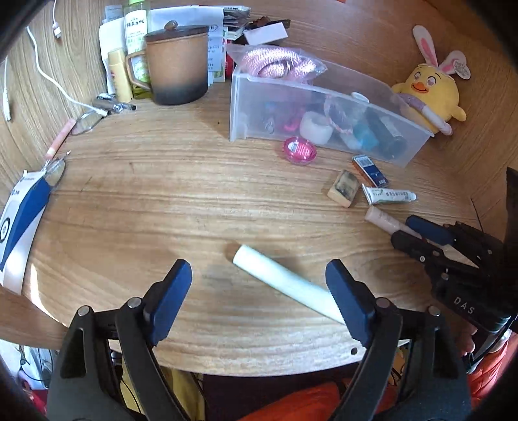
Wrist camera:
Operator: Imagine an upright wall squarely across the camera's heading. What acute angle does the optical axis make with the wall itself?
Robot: 33°
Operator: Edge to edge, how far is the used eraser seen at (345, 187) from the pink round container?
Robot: 1.2 inches
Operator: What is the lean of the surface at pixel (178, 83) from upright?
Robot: 1°
